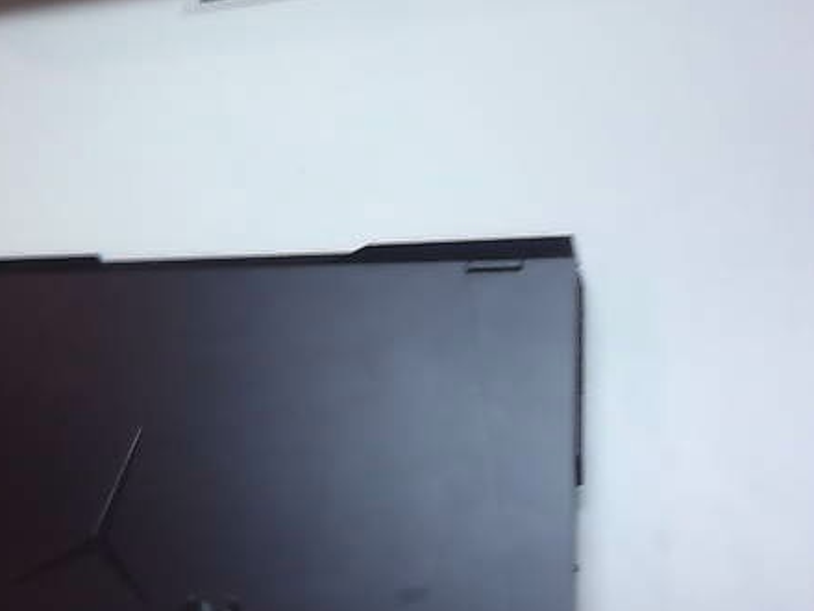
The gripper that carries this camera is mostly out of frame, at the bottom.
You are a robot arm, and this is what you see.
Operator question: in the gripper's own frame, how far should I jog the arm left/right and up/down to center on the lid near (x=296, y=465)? Right: 0.9 centimeters and down: 15.8 centimeters
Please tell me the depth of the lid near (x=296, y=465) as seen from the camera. 33.5 centimeters
